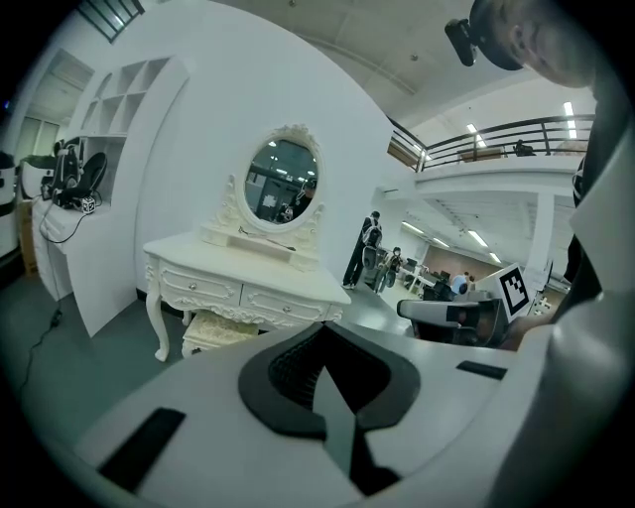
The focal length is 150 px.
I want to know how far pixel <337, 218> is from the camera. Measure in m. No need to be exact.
I'd estimate 1.00 m.
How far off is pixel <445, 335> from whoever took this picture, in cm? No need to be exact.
Approximately 14 cm.
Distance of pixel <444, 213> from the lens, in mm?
2987 mm from the camera.
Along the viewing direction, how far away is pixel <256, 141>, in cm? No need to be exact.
Close to 75 cm.
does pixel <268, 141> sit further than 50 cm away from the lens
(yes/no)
yes
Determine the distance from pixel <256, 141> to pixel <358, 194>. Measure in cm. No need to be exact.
approx 76 cm
